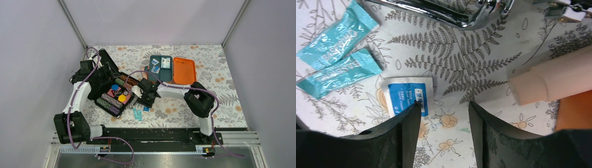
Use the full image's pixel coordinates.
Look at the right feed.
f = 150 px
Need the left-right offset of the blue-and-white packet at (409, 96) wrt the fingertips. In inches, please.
left: 1.3 in
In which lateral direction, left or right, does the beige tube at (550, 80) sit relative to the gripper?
right
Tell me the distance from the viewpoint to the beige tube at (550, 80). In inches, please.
4.3 in
